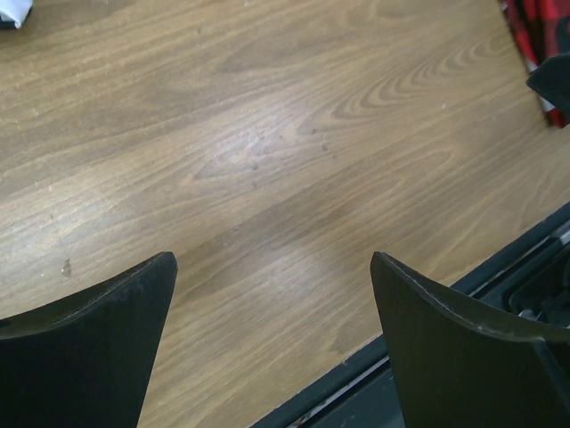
What is the distance between the camera and the surface at 475,325? No need to be exact.
about 74 mm
Depth to the surface at 172,212, please. No need to be exact.
about 247 mm
For my depth test, please say which of the surface at 247,300 and the surface at 517,227 is the farther object.
the surface at 517,227
